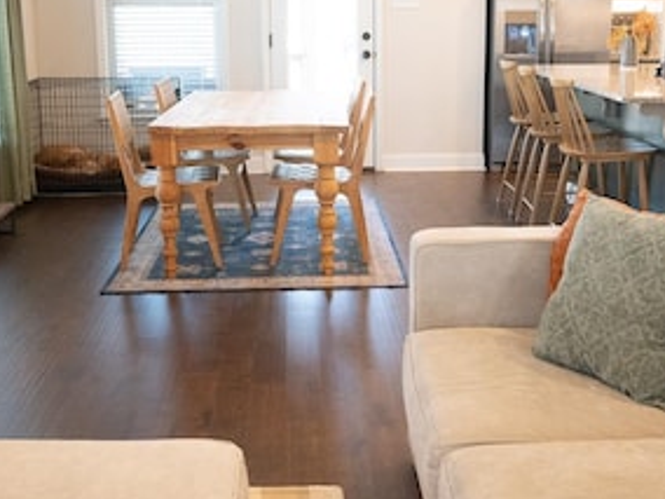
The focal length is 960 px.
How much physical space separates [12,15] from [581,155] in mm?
3669

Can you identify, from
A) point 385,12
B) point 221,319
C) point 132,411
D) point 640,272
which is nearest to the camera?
point 640,272

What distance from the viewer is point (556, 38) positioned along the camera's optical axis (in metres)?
7.08

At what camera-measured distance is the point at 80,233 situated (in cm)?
563

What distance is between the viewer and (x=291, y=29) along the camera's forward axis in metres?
7.15

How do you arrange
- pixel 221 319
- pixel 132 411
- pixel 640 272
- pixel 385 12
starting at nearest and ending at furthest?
pixel 640 272 → pixel 132 411 → pixel 221 319 → pixel 385 12

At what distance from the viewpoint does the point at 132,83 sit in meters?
7.05

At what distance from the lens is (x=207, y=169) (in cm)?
496

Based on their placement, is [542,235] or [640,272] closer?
[640,272]

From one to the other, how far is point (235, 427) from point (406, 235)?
253cm

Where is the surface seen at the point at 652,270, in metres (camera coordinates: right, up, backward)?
(0.74, -0.05, -2.19)

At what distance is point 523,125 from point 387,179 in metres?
1.46

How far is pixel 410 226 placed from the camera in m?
5.69

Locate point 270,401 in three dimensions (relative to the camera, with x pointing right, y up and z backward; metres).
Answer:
(-0.21, -0.51, -3.31)

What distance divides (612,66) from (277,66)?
97.6 inches

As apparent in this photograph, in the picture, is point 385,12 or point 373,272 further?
point 385,12

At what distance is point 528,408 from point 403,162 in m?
5.44

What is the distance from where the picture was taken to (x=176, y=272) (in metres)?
4.72

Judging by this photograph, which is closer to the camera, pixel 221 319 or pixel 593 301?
pixel 593 301

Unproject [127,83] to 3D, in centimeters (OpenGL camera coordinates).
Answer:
(-151, 123, -704)

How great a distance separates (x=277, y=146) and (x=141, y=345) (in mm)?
1195

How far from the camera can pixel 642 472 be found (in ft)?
5.94

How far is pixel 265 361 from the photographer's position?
366 cm
